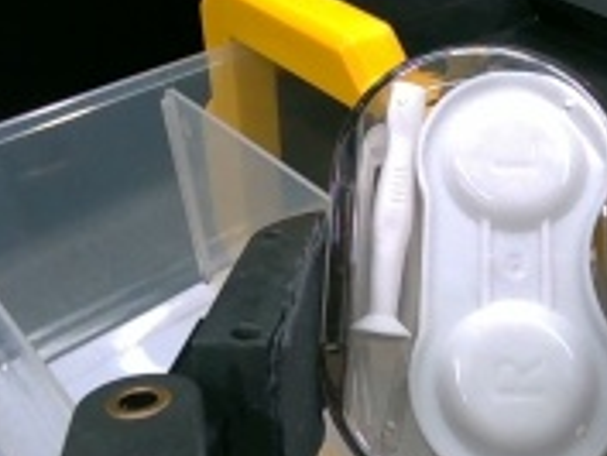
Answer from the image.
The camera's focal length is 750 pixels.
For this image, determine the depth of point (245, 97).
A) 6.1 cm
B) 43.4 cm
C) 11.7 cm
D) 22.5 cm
D) 22.5 cm
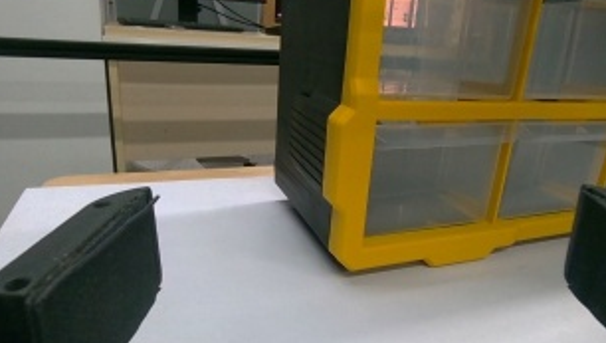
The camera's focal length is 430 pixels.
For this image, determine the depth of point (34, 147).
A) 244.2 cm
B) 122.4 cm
B) 122.4 cm
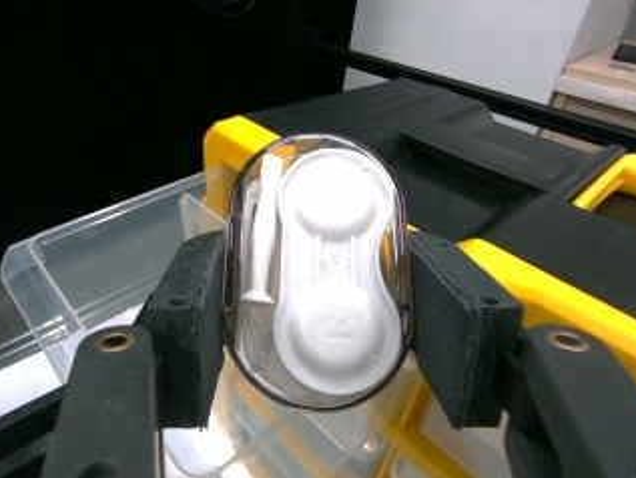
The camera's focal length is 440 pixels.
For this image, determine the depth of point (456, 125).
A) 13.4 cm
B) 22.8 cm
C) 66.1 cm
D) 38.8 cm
B) 22.8 cm
